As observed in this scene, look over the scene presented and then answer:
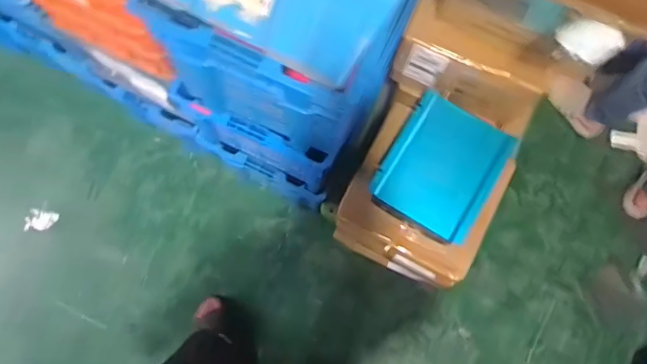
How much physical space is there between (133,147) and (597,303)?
1525mm

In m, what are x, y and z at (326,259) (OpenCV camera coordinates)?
(0.010, 0.233, 1.468)

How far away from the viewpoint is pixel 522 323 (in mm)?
1479

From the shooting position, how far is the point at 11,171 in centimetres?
154.5

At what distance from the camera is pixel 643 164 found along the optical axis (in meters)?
1.608

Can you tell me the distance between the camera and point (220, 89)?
0.958m

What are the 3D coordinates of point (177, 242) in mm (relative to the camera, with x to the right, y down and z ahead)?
(-455, 188, 1508)

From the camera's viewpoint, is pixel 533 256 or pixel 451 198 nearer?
pixel 451 198

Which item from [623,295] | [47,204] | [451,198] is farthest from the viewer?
[47,204]

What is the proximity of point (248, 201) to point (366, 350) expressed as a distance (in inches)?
22.42

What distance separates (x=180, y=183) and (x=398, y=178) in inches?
31.98

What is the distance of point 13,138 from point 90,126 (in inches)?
9.60

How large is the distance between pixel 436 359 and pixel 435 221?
606 millimetres

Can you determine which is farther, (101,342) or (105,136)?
(105,136)

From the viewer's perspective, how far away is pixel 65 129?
159.6 cm

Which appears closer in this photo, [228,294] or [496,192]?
[496,192]

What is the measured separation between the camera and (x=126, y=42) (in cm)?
107.9

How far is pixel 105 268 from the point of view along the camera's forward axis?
4.833ft

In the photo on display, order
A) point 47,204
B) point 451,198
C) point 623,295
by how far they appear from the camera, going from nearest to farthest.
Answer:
point 451,198, point 623,295, point 47,204

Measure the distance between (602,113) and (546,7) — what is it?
0.727m

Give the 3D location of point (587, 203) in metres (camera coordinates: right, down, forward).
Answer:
(0.915, 0.074, 1.684)

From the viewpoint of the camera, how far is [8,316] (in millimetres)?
1393

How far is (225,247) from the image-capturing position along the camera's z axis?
1495mm
